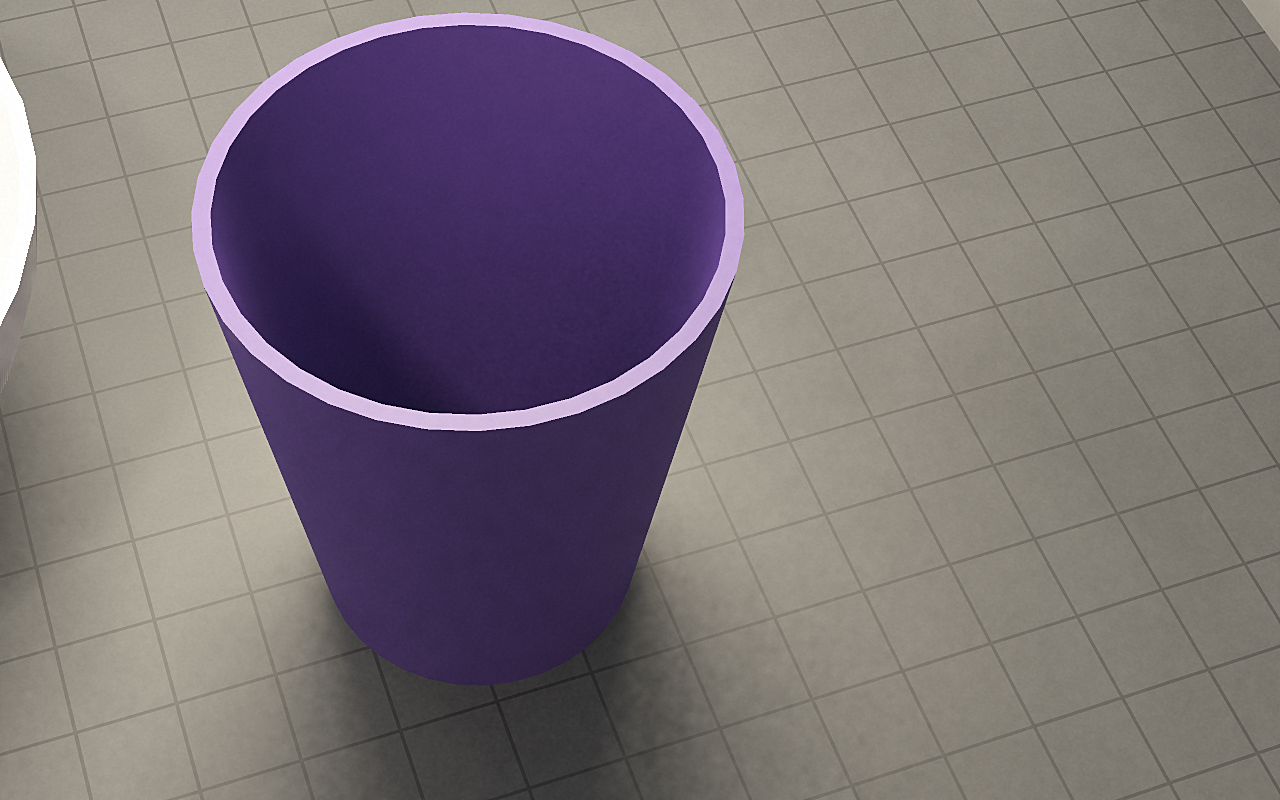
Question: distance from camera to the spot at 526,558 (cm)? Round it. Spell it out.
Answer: Thirty-six centimetres.

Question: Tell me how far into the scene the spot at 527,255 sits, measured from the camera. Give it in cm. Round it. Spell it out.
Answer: Forty centimetres.

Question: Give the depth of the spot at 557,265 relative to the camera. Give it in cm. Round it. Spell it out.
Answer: Forty centimetres.

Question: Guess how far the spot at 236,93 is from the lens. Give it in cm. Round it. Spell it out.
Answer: Forty-nine centimetres.

